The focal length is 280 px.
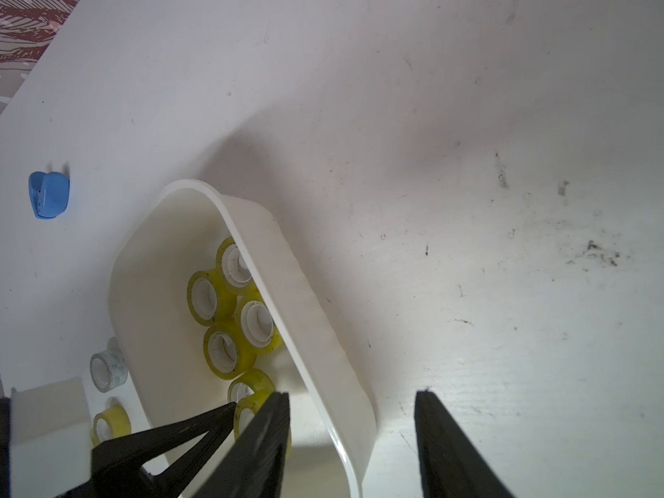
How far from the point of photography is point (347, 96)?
0.209 meters

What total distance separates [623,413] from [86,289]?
55.4 centimetres

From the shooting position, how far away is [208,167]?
28.0 centimetres

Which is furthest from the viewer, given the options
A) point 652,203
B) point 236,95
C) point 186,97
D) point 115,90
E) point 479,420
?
point 115,90

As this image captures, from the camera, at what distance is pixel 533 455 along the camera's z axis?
6.63 inches

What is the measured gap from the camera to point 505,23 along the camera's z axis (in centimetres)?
16.2

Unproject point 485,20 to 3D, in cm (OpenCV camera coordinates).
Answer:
(9.5, -13.1, 16.6)

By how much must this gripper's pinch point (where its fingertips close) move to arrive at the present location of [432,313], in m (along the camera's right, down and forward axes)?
(0.064, -0.008, 0.095)

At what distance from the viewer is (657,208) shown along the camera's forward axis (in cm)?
13.6

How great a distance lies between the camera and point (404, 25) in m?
0.188

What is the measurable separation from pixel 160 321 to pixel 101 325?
17.9cm

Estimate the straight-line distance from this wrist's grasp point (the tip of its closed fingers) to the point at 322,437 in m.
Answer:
0.171

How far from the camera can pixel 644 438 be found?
144mm

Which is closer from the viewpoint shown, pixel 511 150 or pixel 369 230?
pixel 511 150

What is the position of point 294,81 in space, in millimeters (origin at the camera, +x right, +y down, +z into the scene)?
(-30, -128, 230)

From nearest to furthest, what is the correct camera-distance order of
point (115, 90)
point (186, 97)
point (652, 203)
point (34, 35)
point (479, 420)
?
point (652, 203) → point (479, 420) → point (186, 97) → point (115, 90) → point (34, 35)

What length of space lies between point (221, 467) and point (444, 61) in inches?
8.64

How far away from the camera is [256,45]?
0.245 metres

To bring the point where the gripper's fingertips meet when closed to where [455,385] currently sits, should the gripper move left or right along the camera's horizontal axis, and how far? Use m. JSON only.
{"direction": "right", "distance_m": 0.079}

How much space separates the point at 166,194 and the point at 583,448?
1.044ft

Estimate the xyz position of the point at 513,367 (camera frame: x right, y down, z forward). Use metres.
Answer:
(0.115, 0.070, 0.170)

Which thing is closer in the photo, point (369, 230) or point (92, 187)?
point (369, 230)

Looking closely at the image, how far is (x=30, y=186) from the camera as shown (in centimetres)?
39.6

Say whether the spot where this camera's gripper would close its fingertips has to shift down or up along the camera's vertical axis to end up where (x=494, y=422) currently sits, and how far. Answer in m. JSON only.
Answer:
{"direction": "down", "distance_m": 0.056}

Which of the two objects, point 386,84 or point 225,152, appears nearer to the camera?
point 386,84

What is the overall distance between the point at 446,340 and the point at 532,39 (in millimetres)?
179

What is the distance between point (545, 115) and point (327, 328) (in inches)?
7.52
